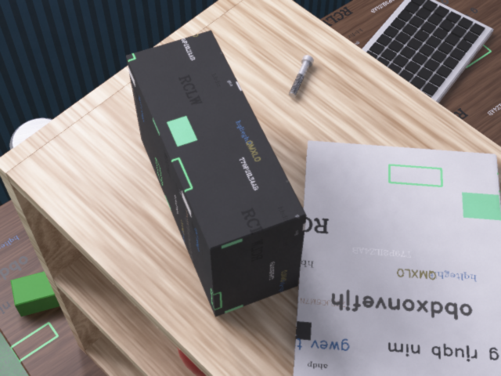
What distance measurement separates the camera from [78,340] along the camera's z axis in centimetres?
90.2

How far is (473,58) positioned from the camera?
3.813 ft

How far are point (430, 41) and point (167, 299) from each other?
0.724m

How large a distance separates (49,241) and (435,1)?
0.724 metres

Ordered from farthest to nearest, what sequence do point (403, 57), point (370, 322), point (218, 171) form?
point (403, 57) > point (370, 322) > point (218, 171)

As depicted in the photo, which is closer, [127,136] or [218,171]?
[218,171]

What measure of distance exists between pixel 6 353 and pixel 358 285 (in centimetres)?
122.5

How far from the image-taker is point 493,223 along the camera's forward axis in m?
0.583

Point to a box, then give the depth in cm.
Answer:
(218, 172), 50.1 cm

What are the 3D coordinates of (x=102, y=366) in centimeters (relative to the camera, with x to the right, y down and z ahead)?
(-16.2, 19.5, 90.7)

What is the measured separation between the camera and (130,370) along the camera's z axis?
0.905m

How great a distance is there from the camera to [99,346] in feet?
3.018

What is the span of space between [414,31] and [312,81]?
1.804 feet

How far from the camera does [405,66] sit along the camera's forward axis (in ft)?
3.727

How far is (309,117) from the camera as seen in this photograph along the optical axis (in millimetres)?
644

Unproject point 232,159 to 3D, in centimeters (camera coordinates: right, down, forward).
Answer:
(-1.1, -1.7, 50.6)

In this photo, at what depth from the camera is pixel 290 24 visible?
69.5 cm

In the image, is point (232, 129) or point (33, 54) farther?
point (33, 54)
